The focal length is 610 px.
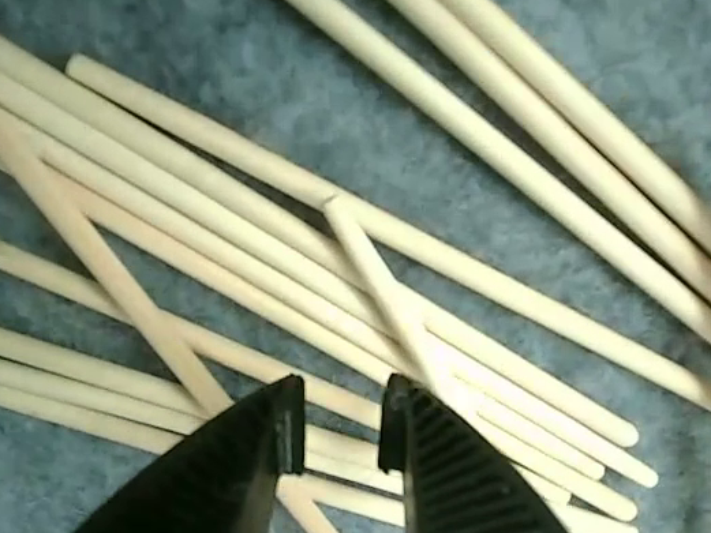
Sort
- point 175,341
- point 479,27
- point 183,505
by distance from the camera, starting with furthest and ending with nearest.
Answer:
point 175,341 > point 479,27 > point 183,505

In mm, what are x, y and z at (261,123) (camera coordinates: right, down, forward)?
(-18, -28, 119)

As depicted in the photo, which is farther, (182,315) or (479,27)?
(182,315)

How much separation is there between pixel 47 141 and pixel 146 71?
2.3 cm

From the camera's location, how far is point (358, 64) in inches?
4.52

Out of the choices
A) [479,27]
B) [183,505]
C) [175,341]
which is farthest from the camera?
[175,341]

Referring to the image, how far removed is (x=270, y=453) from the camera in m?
0.10

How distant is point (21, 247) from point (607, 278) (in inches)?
4.84

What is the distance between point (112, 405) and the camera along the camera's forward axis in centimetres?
13.7

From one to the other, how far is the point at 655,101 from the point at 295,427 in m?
0.09

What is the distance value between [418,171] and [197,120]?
43 mm

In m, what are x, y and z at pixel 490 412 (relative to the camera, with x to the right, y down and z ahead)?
(0.030, 0.033, 0.139)

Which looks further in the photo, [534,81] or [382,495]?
[382,495]

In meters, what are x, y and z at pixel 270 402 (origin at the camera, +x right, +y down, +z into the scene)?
(-0.016, 0.025, 0.112)

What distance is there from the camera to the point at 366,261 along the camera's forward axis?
0.407ft

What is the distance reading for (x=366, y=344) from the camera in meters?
0.13

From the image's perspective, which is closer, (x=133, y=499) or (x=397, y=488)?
(x=133, y=499)

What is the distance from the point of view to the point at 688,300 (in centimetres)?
12.8

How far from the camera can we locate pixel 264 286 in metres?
0.13

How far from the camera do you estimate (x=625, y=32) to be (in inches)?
4.48

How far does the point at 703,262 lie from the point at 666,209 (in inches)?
0.56

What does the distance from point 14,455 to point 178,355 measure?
0.181 ft

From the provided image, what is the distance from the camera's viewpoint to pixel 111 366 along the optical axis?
0.445 ft
